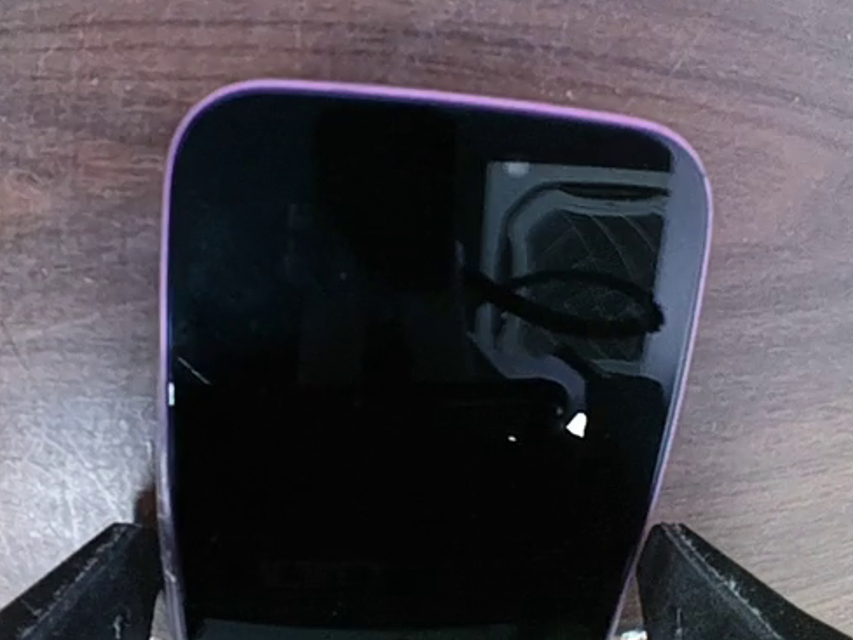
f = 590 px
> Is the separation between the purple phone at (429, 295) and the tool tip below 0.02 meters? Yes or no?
no
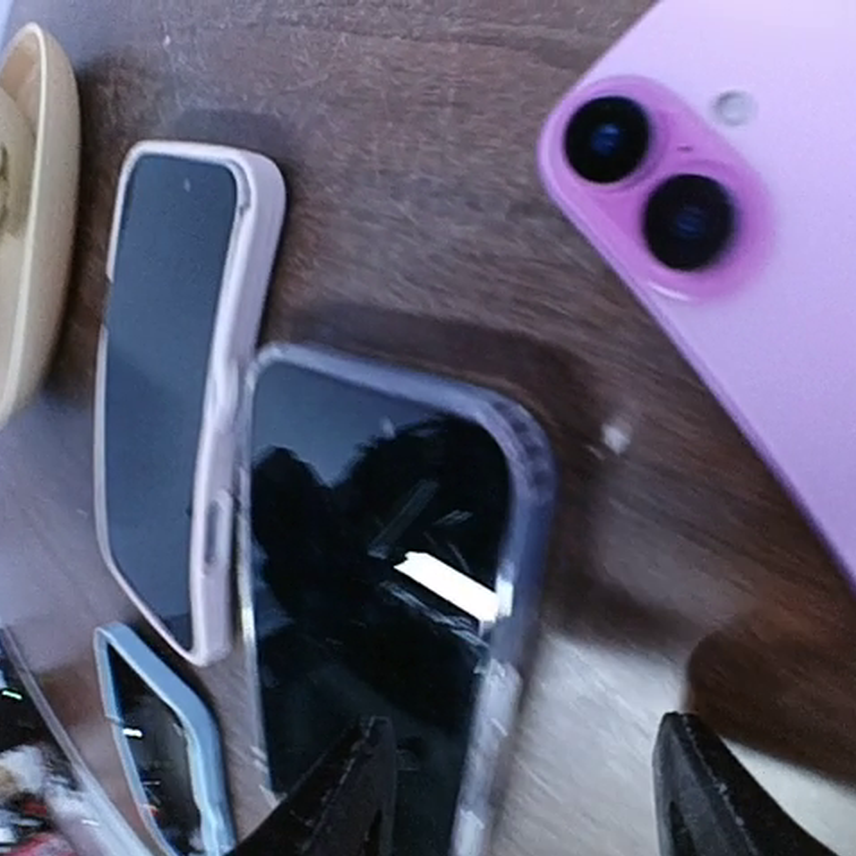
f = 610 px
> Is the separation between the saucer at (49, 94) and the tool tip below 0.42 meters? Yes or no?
yes
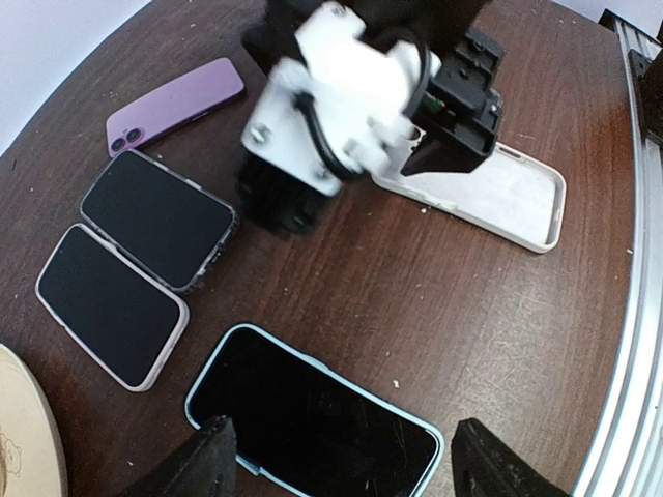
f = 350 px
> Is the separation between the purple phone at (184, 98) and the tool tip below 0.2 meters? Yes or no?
no
